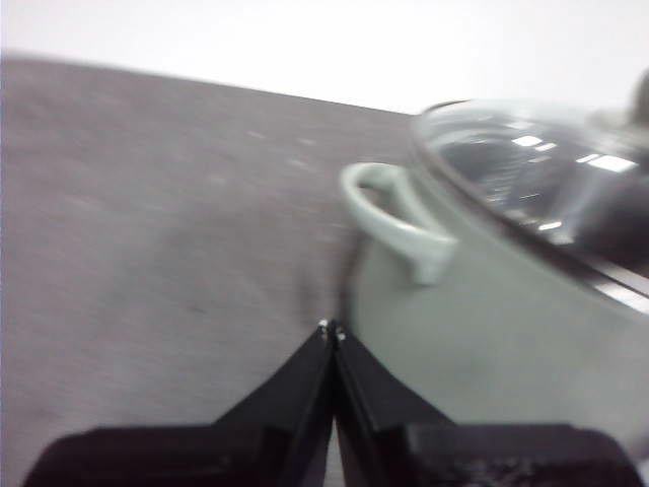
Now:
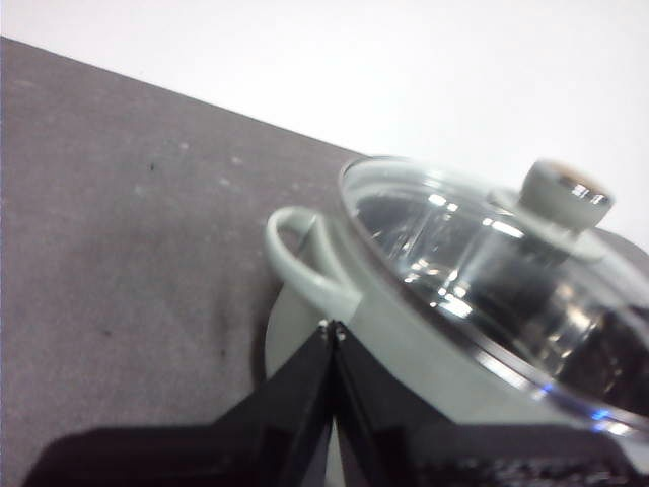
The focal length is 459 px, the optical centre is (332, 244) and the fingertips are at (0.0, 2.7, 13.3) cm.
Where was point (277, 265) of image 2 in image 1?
[358, 217]
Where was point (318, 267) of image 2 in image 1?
[402, 218]
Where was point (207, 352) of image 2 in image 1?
[294, 321]
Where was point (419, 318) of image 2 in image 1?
[524, 252]
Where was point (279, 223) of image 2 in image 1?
[356, 178]
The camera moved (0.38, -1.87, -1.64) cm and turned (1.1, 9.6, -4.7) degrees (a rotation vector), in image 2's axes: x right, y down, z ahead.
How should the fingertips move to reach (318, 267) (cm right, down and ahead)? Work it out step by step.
Same point in image 1: (402, 218)
Lens distortion: small
With the camera's turn undone = (402, 218) rotated by (-1.1, -9.6, 4.7) degrees = (326, 230)
Parallax in y = 230 - 267 = -37 px
Pixels from centre = 230 - 244 = -14 px
Depth = (focal length * move down - pixels from centre * move ahead) / parallax = (459 * (-1.87) - (-14) * (-1.64)) / (-37) = (-858.33 - 22.96) / (-37) = -881.29 / (-37) = 23.8 cm
Right of the camera = (x - centre x) * depth / focal length = (318 - 332) * 23.8 / 459 = -0.7 cm
Down from the camera = (y - centre y) * depth / focal length = (267 - 244) * 23.8 / 459 = 1.2 cm
Offset = (right, down, depth) - fingertips = (-0.7, 1.2, 23.8) - (0.0, 2.7, 13.3) = (-0.7, -1.5, 10.5) cm
Between the fingers? no
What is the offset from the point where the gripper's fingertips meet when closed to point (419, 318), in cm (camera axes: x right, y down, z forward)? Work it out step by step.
Same point in image 1: (524, 252)
Lens distortion: small
With the camera's turn undone = (524, 252) rotated by (-1.1, -9.6, 4.7) degrees = (437, 272)
Parallax in y = 272 - 318 = -46 px
Pixels from centre = 272 - 244 = 28 px
Depth = (focal length * move down - pixels from centre * move ahead) / parallax = (459 * (-1.87) - 28 * (-1.64)) / (-46) = (-858.33 - (-45.92)) / (-46) = -812.41 / (-46) = 17.7 cm
Right of the camera = (x - centre x) * depth / focal length = (419 - 332) * 17.7 / 459 = 3.4 cm
Down from the camera = (y - centre y) * depth / focal length = (318 - 244) * 17.7 / 459 = 2.9 cm
Offset = (right, down, depth) - fingertips = (3.4, 2.9, 17.7) - (0.0, 2.7, 13.3) = (3.4, 0.2, 4.4) cm
Between the fingers? no
